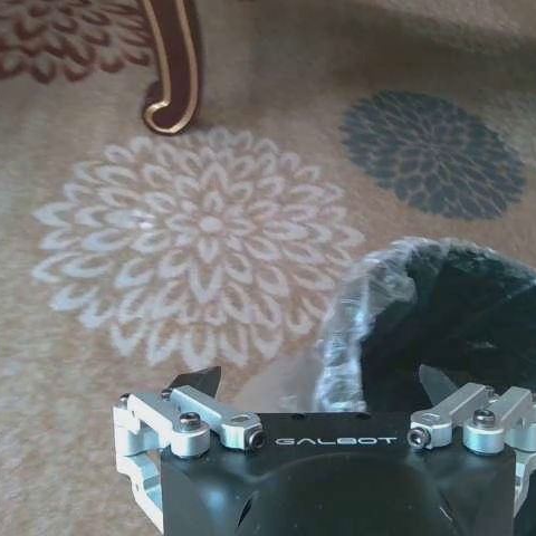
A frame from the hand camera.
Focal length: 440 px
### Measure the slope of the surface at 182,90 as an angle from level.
89 deg

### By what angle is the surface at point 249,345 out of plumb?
90 deg

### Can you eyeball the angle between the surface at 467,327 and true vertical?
1 deg

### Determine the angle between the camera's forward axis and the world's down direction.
37 deg

